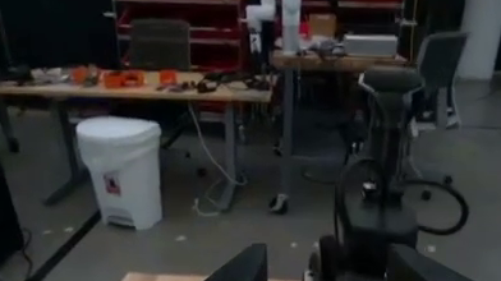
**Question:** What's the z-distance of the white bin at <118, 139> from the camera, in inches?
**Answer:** Roughly 86.8 inches from the viewpoint.

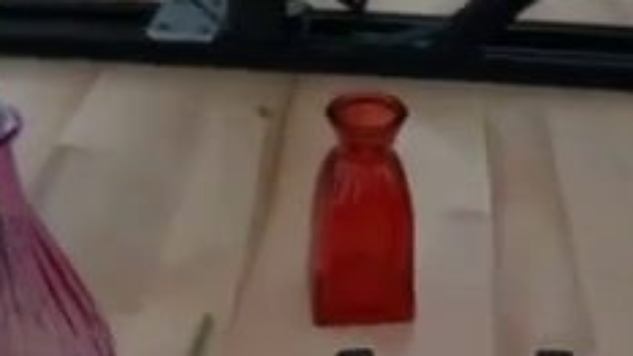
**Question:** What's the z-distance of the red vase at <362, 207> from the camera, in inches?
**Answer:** Roughly 16.3 inches from the viewpoint.

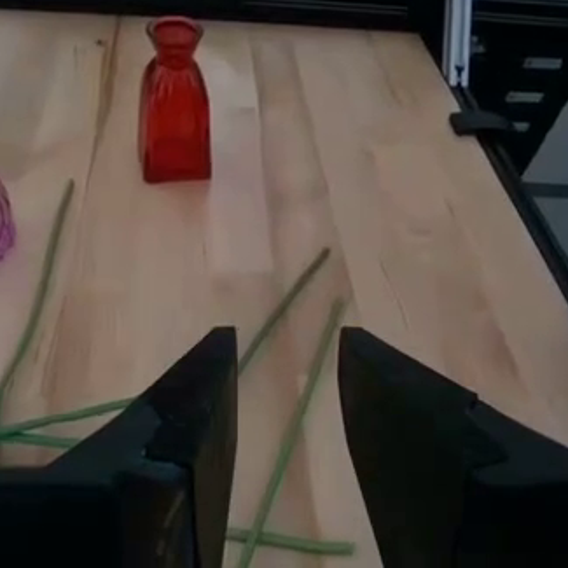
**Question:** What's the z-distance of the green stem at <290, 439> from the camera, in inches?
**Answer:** Roughly 12.0 inches from the viewpoint.

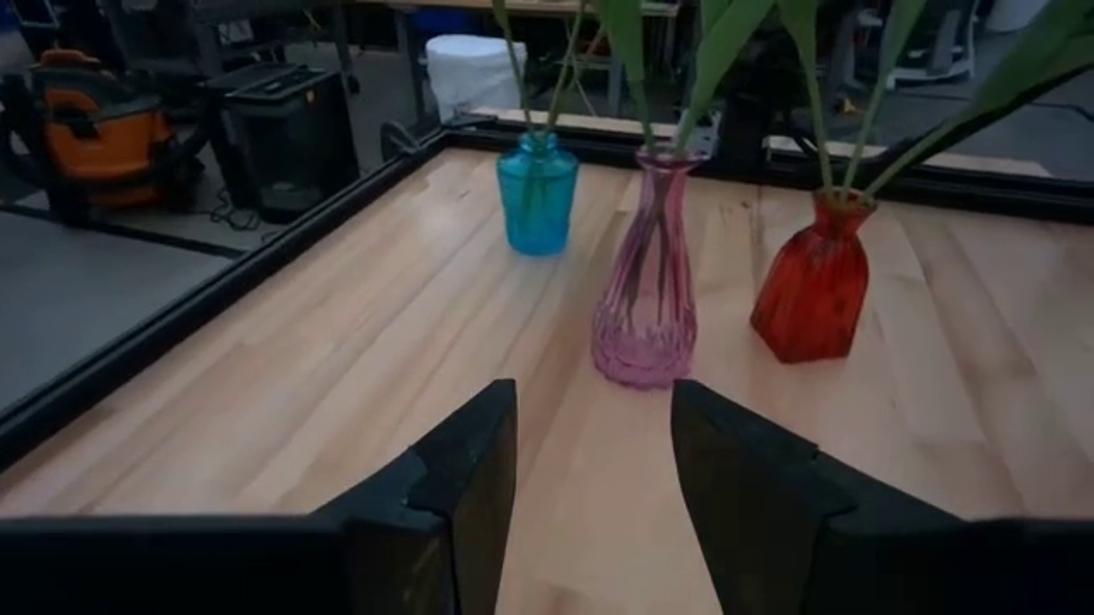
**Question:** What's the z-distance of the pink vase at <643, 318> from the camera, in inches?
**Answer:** Roughly 13.6 inches from the viewpoint.

